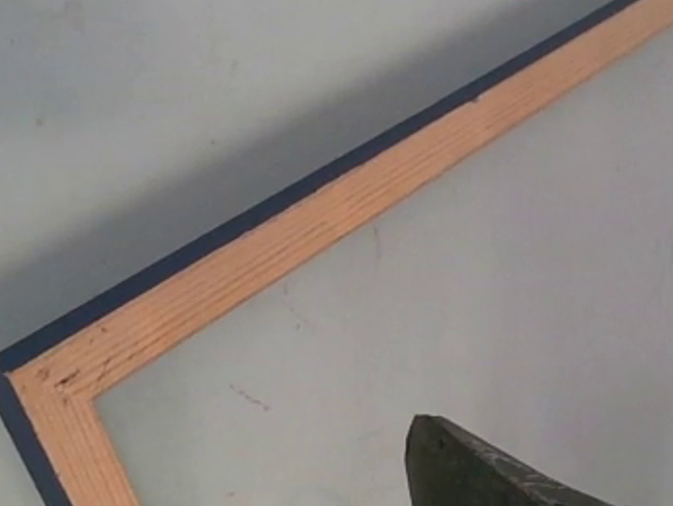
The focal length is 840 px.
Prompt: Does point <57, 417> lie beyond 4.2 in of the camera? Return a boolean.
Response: true

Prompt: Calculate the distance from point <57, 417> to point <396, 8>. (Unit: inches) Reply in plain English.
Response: About 6.6 in, straight-line.

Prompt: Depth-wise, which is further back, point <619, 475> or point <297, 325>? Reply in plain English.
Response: The farther one is point <619, 475>.

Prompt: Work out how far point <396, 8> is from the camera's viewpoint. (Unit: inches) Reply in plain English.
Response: Approximately 10.7 in.

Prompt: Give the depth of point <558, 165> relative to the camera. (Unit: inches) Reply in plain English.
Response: Around 13.2 in.

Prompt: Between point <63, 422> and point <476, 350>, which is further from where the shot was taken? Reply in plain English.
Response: The more distant is point <476, 350>.

